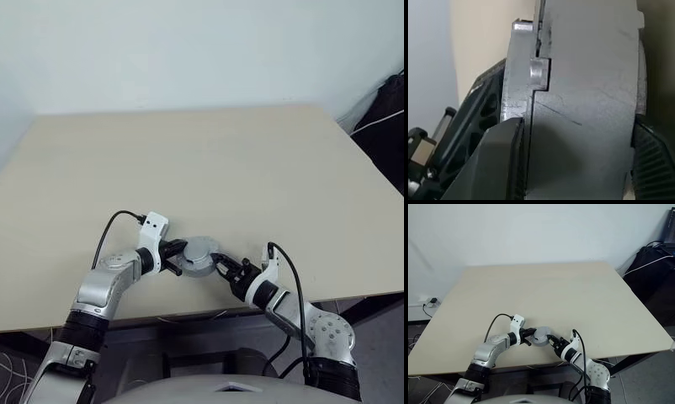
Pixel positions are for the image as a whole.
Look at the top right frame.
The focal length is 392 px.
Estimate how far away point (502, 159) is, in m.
0.075
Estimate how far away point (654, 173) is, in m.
0.079
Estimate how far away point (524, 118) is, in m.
0.092
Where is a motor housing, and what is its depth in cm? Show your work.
Pixel: (580, 110)
Opposite edges: (502, 105), (634, 118)
Size in pixels = sqrt((634 - 502)^2 + (118 - 105)^2) = 133 px
Physical size ≈ 3.1 cm
Distance from the camera = focal length * physical size / size in pixels = 392 * 3.1 / 133 = 9.1 cm
